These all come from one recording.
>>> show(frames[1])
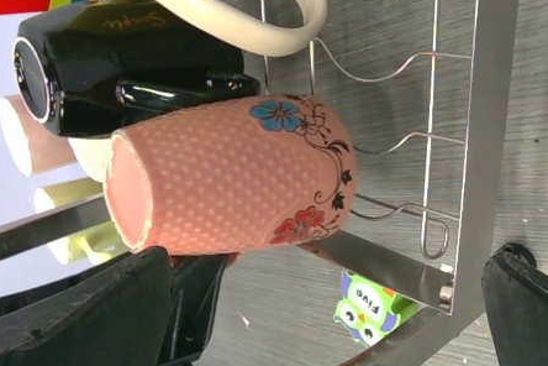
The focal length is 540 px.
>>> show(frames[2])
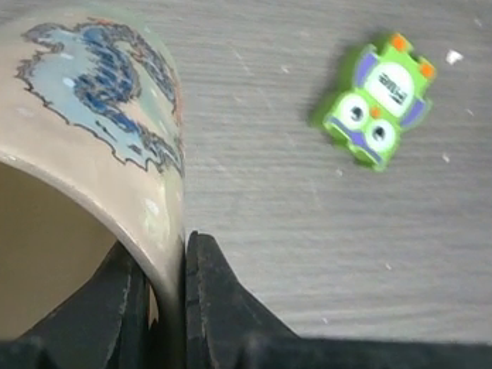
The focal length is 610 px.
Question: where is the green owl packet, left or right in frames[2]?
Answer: Right

